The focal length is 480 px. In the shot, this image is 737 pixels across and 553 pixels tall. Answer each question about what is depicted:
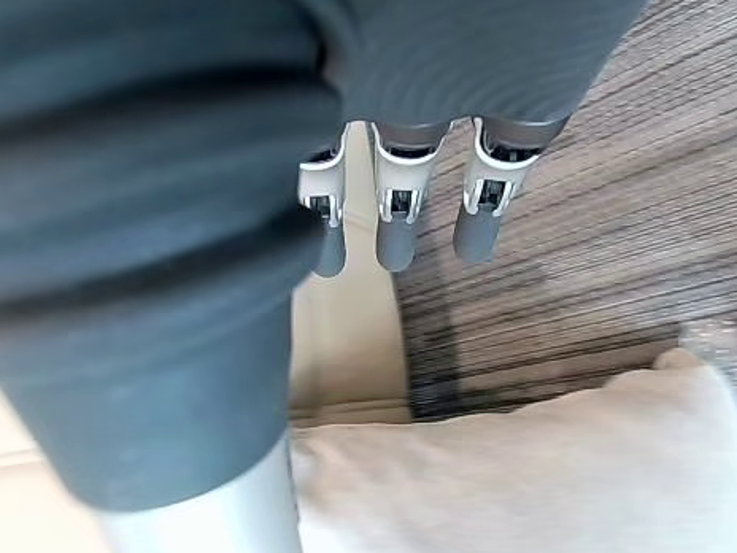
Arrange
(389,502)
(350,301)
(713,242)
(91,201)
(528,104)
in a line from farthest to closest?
(350,301)
(713,242)
(389,502)
(528,104)
(91,201)

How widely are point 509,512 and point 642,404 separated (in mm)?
140

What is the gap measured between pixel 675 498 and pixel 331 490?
0.227m

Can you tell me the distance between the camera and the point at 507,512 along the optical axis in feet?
0.998

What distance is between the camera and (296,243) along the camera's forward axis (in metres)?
0.061

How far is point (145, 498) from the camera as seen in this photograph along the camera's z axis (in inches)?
2.31

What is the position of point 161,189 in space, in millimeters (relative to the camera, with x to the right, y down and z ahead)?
(-21, -8, 49)

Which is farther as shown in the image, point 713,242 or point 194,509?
point 713,242

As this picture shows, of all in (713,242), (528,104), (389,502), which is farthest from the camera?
(713,242)

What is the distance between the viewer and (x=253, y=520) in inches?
2.59

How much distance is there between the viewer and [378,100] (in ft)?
0.261

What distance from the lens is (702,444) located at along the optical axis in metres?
0.339

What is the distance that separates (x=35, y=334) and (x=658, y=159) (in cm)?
48.3

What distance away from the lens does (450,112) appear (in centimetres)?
8.7

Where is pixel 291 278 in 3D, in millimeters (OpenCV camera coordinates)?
(-10, 0, 62)

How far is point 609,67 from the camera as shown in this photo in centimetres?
45.8

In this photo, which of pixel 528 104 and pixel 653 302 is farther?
pixel 653 302

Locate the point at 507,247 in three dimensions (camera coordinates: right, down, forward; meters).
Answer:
(0.140, -0.028, 0.496)

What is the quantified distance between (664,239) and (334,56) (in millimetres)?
436

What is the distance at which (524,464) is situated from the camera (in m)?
0.330

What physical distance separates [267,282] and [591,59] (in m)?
0.065

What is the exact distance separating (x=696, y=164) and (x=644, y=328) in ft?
0.461

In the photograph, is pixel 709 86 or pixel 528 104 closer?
pixel 528 104
